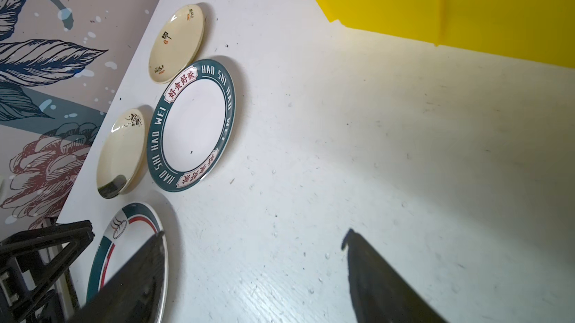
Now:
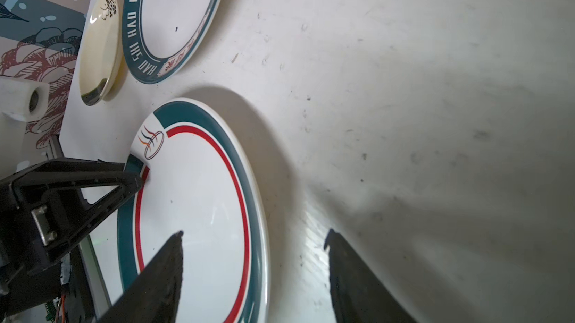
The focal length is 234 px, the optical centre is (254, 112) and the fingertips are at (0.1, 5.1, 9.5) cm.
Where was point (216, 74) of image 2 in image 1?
[218, 190]
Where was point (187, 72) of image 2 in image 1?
[198, 185]
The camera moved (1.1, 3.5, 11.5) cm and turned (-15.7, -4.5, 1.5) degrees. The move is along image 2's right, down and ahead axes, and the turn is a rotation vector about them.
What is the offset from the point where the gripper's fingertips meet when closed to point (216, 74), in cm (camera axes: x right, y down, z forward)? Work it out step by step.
Same point in image 1: (218, 190)
Lens distortion: small, but non-square pixels can throw off triangulation
Estimated depth ~ 18.0 cm
Right of the camera ~ -3.0 cm
Down from the camera ~ -2.7 cm
From the fingertips = (right, down, depth) - fingertips = (-3.0, -2.7, 18.0) - (0.1, 5.1, 9.5) = (-3.1, -7.8, 8.5) cm
Would closing now pinch that exact spot? no
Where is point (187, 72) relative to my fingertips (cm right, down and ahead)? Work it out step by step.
Same point in image 1: (198, 185)
Lens distortion: small, but non-square pixels can throw off triangulation
Estimated depth ~ 20.7 cm
Right of the camera ~ -5.9 cm
Down from the camera ~ -3.3 cm
From the fingertips = (right, down, depth) - fingertips = (-5.9, -3.3, 20.7) - (0.1, 5.1, 9.5) = (-6.0, -8.4, 11.2) cm
Would closing now pinch that exact spot? no
